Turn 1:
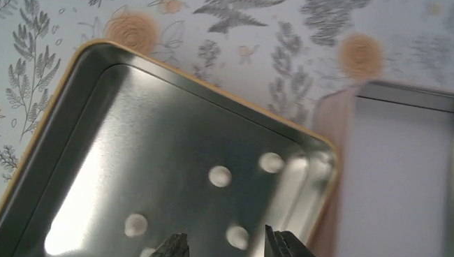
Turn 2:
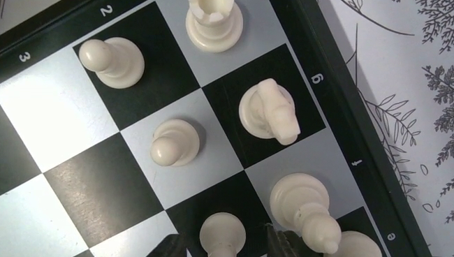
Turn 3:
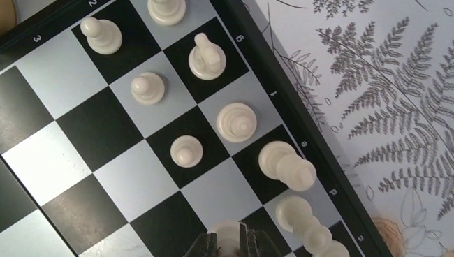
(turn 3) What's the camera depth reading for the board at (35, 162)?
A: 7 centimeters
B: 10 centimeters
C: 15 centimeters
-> C
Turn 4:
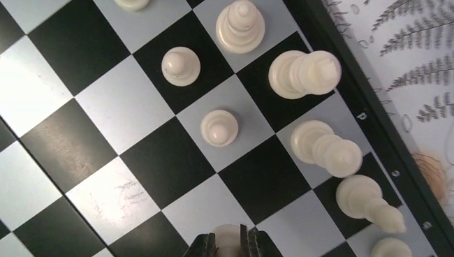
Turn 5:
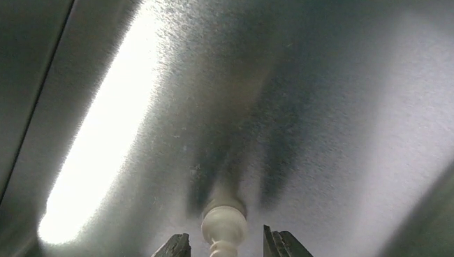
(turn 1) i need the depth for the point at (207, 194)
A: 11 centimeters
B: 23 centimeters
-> B
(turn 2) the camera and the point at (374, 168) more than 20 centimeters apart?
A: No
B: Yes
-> A
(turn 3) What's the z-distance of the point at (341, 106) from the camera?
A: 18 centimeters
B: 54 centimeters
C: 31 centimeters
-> A
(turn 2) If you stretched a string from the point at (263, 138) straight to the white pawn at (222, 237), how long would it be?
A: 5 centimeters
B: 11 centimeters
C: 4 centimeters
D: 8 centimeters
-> C
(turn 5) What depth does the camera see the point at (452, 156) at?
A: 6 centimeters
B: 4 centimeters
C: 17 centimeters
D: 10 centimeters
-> D
